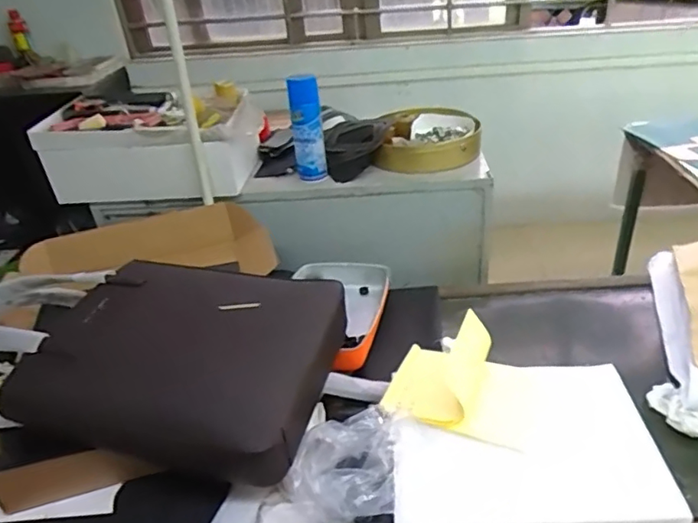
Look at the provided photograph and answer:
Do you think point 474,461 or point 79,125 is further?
point 79,125

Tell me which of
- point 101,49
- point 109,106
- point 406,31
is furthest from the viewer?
point 406,31

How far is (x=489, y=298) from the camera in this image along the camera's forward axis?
3.485 feet

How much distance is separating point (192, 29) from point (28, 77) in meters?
0.658

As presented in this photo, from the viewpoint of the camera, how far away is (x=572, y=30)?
2.289m

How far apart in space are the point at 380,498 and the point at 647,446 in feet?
1.163

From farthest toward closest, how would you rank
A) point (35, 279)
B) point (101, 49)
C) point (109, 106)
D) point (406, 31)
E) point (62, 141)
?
point (406, 31), point (101, 49), point (109, 106), point (62, 141), point (35, 279)

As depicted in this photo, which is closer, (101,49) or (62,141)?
(62,141)

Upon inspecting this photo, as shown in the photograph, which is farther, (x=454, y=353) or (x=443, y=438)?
(x=454, y=353)

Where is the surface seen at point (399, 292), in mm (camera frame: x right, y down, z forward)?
(101, 61, 1094)

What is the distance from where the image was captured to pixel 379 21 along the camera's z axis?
7.457 feet

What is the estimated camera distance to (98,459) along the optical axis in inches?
28.92

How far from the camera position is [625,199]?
1763 millimetres

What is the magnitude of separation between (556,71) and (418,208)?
1636 millimetres

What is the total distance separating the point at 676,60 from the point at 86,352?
100.78 inches

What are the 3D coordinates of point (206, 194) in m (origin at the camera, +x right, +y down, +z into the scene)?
(-0.298, -0.141, 1.196)

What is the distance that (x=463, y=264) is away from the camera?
4.151 feet

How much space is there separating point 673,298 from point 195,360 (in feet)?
2.718

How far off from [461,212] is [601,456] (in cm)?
62.8

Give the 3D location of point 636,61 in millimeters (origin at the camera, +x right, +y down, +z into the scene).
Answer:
(1258, -876, 2355)

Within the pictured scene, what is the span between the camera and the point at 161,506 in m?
0.738

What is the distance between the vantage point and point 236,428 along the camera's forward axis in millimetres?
681

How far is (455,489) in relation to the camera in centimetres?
65.3
